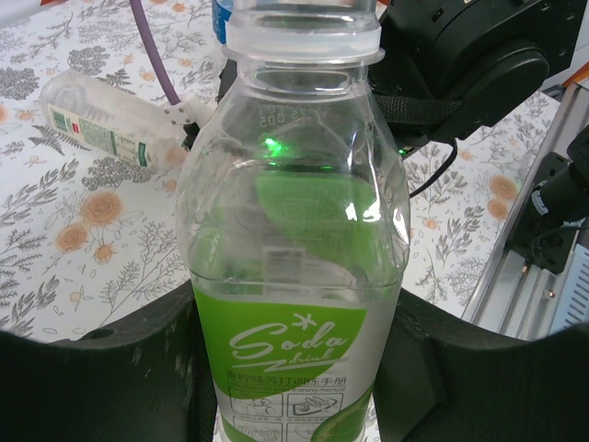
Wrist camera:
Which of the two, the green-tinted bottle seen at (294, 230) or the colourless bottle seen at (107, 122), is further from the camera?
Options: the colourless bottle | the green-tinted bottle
the colourless bottle
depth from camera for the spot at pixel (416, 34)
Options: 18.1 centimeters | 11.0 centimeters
18.1 centimeters
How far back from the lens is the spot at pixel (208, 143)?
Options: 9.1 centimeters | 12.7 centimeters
9.1 centimeters
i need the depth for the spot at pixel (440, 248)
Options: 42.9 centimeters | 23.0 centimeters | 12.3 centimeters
42.9 centimeters
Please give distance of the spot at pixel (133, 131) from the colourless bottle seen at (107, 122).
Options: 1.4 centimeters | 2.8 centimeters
2.8 centimeters
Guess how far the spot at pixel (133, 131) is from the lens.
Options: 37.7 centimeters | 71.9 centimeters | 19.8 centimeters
37.7 centimeters
